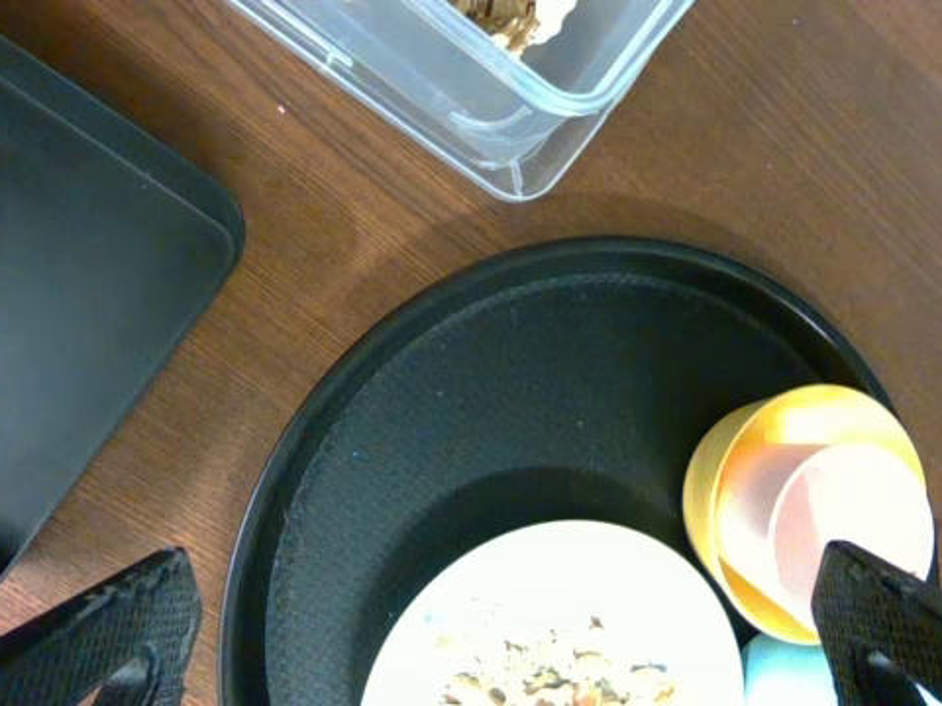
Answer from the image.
Of the shallow black tray at (63, 236) and the round black tray at (517, 408), the fingertips are closer to the round black tray.
